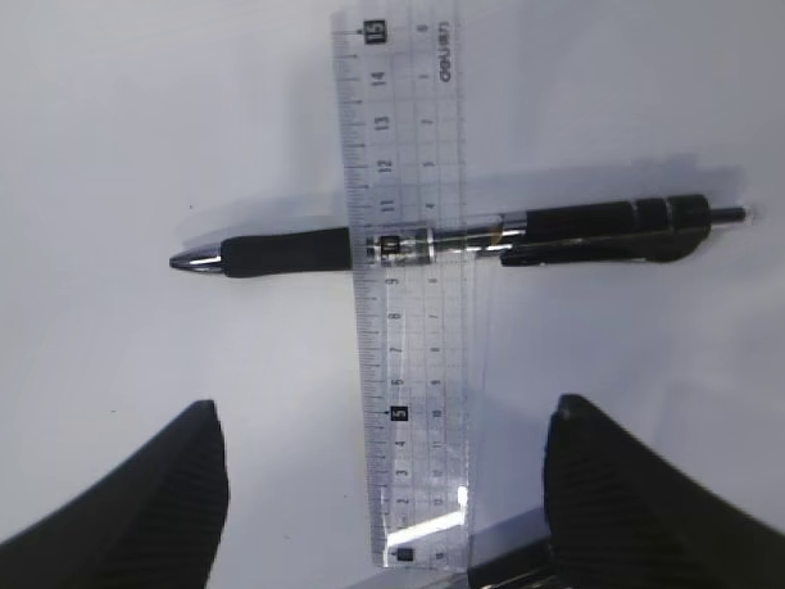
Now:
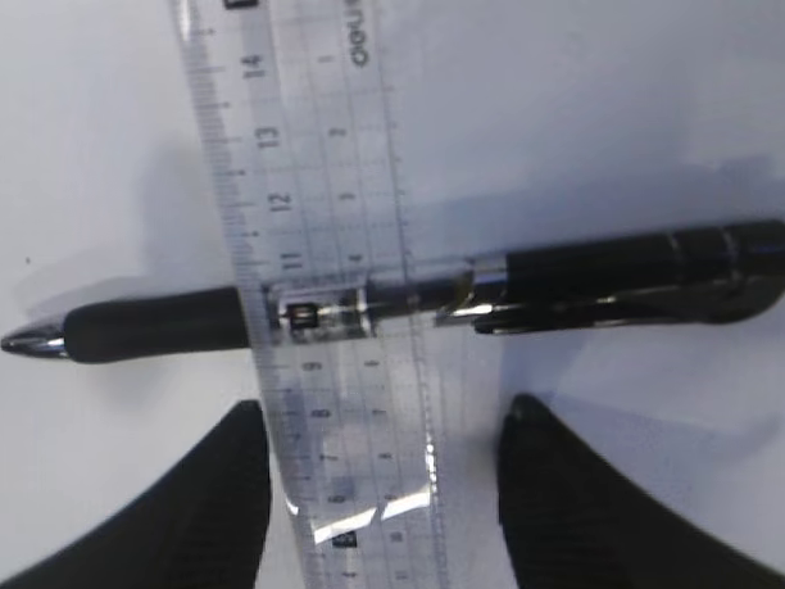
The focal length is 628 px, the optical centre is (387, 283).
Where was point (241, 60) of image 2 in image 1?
[371, 75]
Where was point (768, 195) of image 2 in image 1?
[695, 178]
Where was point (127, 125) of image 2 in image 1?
[276, 114]
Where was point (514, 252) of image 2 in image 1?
[531, 210]
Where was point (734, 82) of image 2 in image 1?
[674, 106]
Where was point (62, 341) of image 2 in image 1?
[219, 260]
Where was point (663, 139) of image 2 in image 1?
[630, 139]
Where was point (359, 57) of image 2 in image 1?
[445, 76]
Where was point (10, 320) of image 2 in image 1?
[173, 248]
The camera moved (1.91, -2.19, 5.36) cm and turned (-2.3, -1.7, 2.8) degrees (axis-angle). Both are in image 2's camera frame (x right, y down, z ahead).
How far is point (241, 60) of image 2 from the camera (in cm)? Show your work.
Same point in image 1: (371, 75)
Lens distortion: small
Corrected for the turn = (371, 75) rotated by (2.3, 1.7, -2.8) degrees = (379, 47)
Parallax in x = 379 − 241 = 138 px
Pixels from centre = 379 − 387 = -8 px
Depth = (focal length × move right − pixels from centre × move ahead) / parallax = (628 × 1.91 − (-8) × 5.36) / 138 = (1199.48 − (-42.88)) / 138 = 1242.36 / 138 = 9.0 cm
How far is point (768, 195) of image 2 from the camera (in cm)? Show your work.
Same point in image 1: (695, 178)
Lens distortion: small
Corrected for the turn = (695, 178) rotated by (2.3, 1.7, -2.8) degrees = (715, 134)
Parallax in y = 134 − 195 = -61 px
Pixels from centre = 134 − 283 = -149 px
Depth = (focal length × move down − pixels from centre × move ahead) / parallax = (628 × (-2.19) − (-149) × 5.36) / (-61) = (-1375.32 − (-798.64)) / (-61) = -576.68 / (-61) = 9.5 cm
